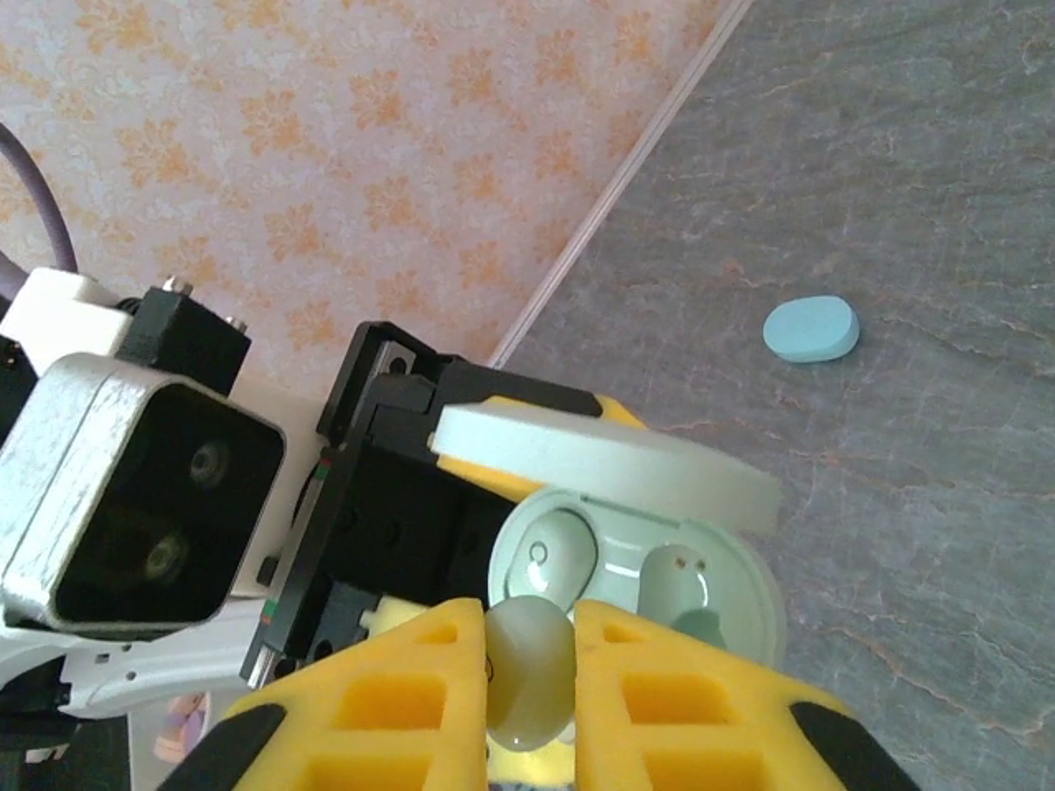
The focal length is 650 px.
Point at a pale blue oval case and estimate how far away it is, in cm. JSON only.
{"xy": [811, 328], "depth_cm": 42.7}
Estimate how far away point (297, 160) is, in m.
0.566
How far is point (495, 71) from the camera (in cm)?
61.7
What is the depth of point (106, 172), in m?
0.500
